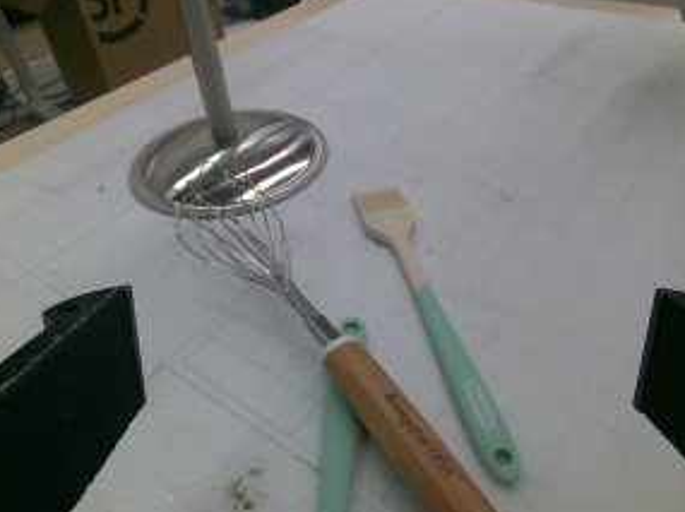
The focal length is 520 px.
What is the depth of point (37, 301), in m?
0.295
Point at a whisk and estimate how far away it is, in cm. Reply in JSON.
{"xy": [236, 239], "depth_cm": 32.5}
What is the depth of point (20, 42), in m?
2.210
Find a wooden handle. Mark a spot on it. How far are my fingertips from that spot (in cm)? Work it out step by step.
Where the fingertips would meet: pixel (381, 312), depth ≈ 11.4 cm
Wooden handle: pixel (402, 431), depth ≈ 19.8 cm
Forward = object depth - fingertip depth = 19.8 - 11.4 = 8.4 cm
Right of the fingertips ≈ 1.5 cm
Down from the fingertips ≈ 5.1 cm
Distance = sqrt(forward^2 + right^2 + down^2) = sqrt(8.4^2 + 1.5^2 + 5.1^2) = 9.9 cm
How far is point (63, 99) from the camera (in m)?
1.928
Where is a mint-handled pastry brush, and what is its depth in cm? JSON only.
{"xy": [383, 210], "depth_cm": 32.8}
